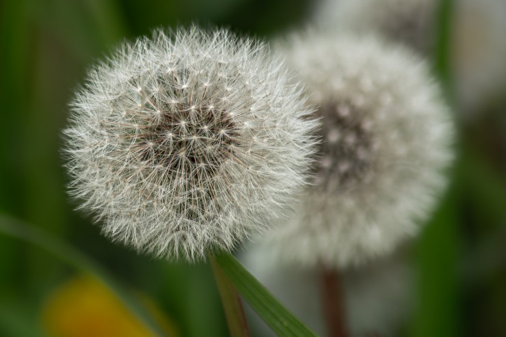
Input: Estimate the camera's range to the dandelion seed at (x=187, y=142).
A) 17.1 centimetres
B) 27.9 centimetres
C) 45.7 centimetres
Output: A
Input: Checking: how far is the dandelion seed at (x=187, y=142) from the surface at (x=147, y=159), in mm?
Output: 8 millimetres
